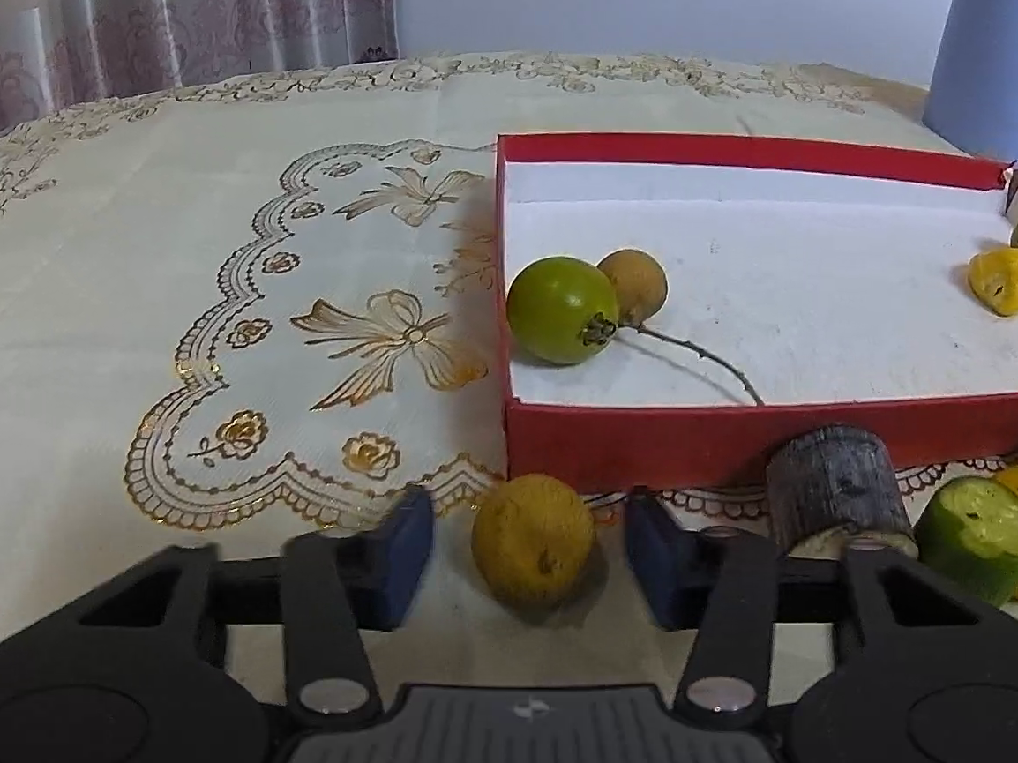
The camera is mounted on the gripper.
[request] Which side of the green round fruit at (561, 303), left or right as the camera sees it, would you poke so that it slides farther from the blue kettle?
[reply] Right.
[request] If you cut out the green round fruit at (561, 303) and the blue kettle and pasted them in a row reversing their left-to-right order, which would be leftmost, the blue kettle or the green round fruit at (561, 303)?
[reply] The blue kettle.
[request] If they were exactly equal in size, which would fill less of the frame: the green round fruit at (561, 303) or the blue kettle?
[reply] The blue kettle.
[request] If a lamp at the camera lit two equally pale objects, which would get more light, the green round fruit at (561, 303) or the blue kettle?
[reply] The green round fruit.
